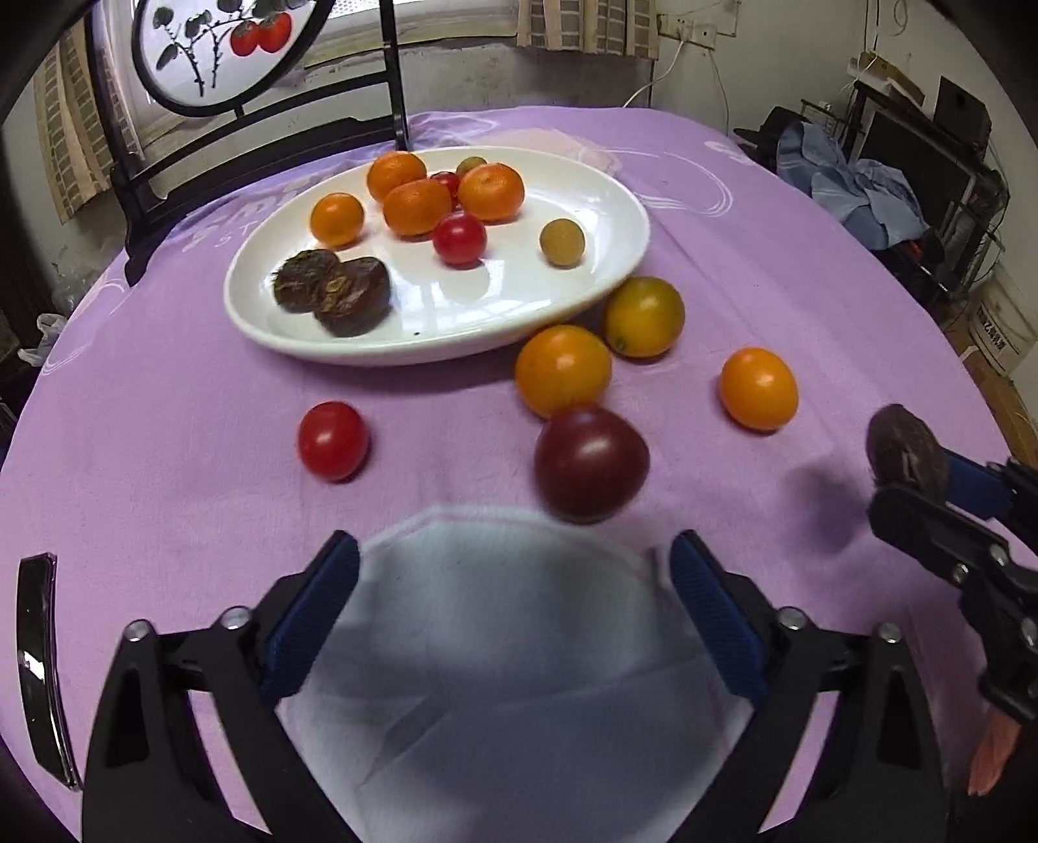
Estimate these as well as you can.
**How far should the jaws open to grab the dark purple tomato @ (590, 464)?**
0.036 metres

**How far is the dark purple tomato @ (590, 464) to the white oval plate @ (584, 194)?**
0.220 metres

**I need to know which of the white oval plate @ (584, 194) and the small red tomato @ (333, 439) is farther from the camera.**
the white oval plate

